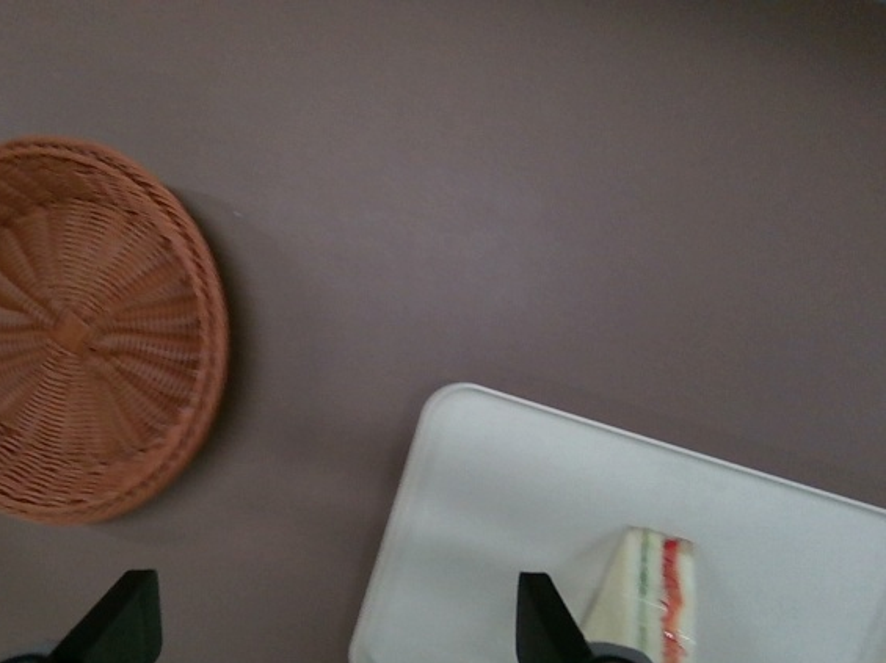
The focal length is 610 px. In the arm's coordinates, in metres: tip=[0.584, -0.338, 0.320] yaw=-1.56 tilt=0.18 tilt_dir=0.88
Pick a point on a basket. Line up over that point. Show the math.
Basket: pixel (58, 312)
Spot straight below the gripper: (426, 430)
Gap right in the image ≈ -0.303 m
Gap up in the image ≈ 0.098 m
Image right, in the arm's axes = (cos(yaw), sin(yaw)) = (cos(-1.56), sin(-1.56)) = (0.011, -1.000)
Image up, in the arm's axes = (-sin(yaw), cos(yaw)) = (1.000, 0.011)
Move = gap right × image right + gap up × image up = -0.303 × (0.011, -1.000) + 0.098 × (1.000, 0.011) = (0.095, 0.304) m
Goal = tip + move = (0.584, -0.338) + (0.095, 0.304) = (0.679, -0.034) m
Length of the move = √(0.095² + 0.304²) = 0.318 m
Lined up to begin with (within 0.02 m)? 0.318 ≥ 0.02, so no
